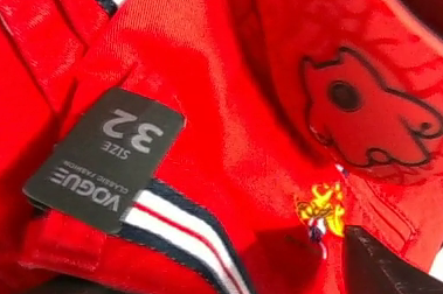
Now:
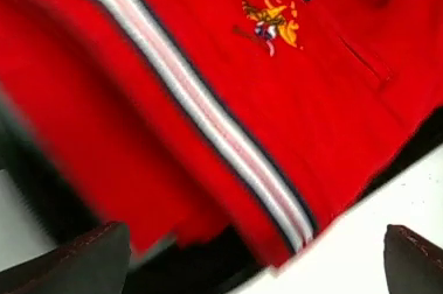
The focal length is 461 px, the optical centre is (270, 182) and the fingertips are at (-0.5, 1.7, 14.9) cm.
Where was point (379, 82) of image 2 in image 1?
[403, 243]
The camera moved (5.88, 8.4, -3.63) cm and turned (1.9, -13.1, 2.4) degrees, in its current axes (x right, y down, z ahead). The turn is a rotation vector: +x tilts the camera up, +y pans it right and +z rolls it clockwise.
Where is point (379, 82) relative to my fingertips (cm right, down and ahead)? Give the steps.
In image 1: (403, 243)
Lens distortion: small
With the camera's turn undone = (403, 243) rotated by (-1.9, 13.1, -2.4) degrees = (532, 257)
Disparity in y = 257 − 82 = 175 px
Pixels from centre = 257 − 182 = 75 px
Depth = (focal length × move down − pixels from centre × move ahead) ÷ disparity = (461 × 8.4 − 75 × (-3.63)) ÷ 175 = (3872.4 − (-272.25)) ÷ 175 = 4144.65 ÷ 175 = 23.7 cm
Right of the camera = (x − centre x) × depth ÷ focal length = (379 − 270) × 23.7 ÷ 461 = 5.6 cm
Down from the camera = (y − centre y) × depth ÷ focal length = (82 − 182) × 23.7 ÷ 461 = -5.1 cm
Offset = (right, down, depth) − fingertips = (5.6, -5.1, 23.7) − (-0.5, 1.7, 14.9) = (6.1, -6.8, 8.8) cm
Between the fingers? no
